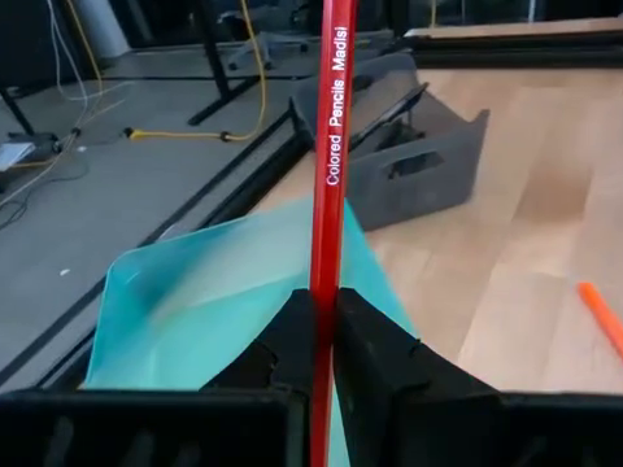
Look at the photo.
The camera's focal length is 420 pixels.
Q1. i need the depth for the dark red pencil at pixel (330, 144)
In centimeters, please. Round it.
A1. Around 9 cm.

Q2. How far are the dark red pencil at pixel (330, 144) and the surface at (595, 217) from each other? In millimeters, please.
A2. roughly 340 mm

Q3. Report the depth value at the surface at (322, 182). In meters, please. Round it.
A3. Maybe 0.09 m.

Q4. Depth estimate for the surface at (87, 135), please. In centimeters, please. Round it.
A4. 321 cm, roughly.

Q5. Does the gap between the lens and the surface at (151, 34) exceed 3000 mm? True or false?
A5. True

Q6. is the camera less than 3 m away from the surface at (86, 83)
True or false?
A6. False

